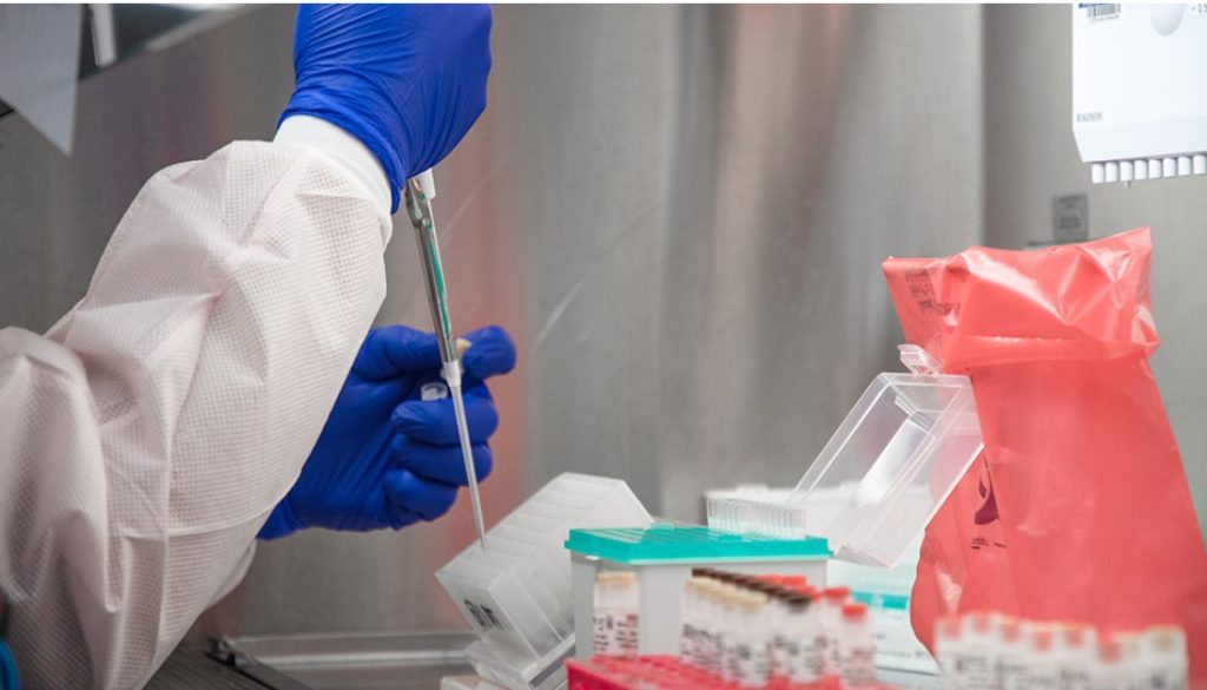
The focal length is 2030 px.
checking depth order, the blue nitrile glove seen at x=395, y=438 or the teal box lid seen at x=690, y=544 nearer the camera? The teal box lid
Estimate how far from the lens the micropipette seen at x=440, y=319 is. Approx. 99.6 centimetres
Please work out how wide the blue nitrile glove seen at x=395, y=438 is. Approx. 8.5 centimetres
